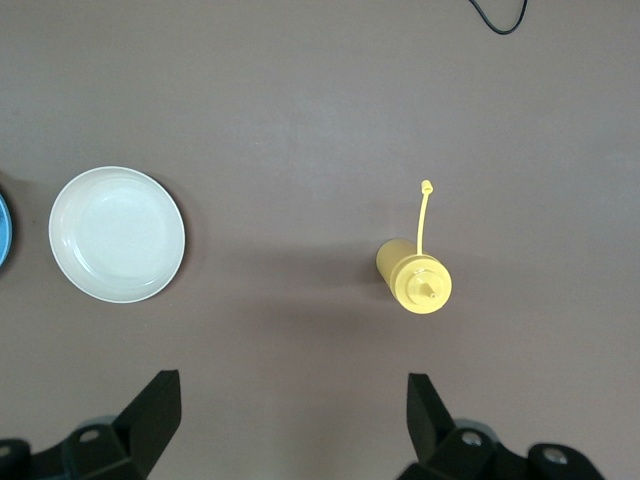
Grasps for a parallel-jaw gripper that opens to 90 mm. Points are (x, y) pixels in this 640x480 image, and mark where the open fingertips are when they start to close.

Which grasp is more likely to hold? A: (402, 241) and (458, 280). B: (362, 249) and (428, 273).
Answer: A

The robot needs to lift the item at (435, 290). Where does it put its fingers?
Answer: [[407, 313], [433, 239]]

